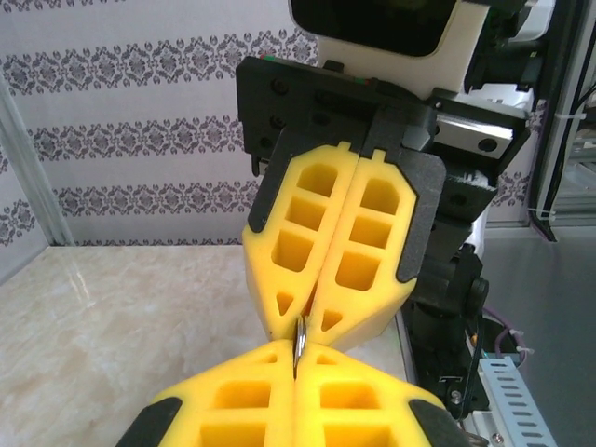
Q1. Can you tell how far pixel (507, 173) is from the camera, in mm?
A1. 672 millimeters

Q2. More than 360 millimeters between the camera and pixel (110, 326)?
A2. yep

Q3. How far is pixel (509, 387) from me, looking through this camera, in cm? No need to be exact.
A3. 41 centimeters

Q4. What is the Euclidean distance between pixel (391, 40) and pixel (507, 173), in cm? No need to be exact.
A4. 68 centimeters

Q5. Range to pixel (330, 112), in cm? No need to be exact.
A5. 13 centimeters

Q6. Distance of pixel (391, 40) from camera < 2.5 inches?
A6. nope

